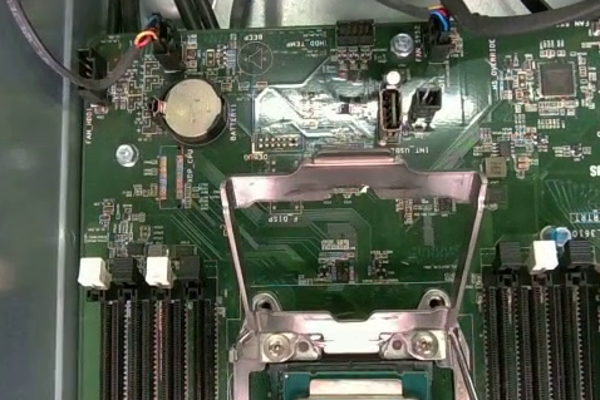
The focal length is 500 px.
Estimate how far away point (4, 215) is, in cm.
13.5
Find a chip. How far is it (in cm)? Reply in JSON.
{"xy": [557, 75], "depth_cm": 16.7}
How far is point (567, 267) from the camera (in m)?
0.147
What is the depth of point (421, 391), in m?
0.152
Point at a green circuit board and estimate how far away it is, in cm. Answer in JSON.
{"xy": [544, 113], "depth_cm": 16.6}
